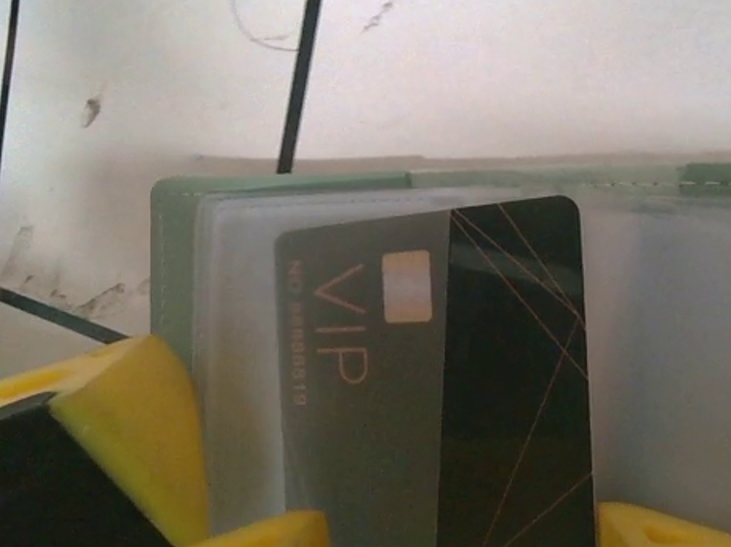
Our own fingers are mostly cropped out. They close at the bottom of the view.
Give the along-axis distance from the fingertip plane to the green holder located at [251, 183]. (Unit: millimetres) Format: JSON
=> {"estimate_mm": 56}
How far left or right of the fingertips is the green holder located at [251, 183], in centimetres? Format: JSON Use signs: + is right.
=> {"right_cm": -4.0}
